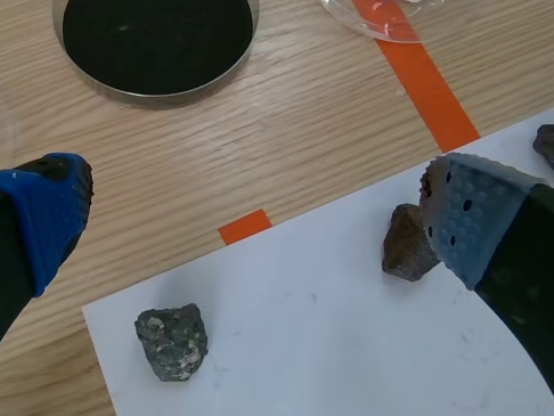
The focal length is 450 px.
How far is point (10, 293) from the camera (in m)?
0.09
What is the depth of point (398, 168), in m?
0.18
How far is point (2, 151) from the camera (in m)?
0.18
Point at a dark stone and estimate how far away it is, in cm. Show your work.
Location: (173, 342)
Opposite edges: (143, 352), (206, 334)
Apparent span = √((206 − 143)² + (352 − 334)²) = 66 px
Physical span ≈ 2.1 cm
Distance = focal length × physical span / apparent span = 450 × 2.1 / 66 = 14.3 cm
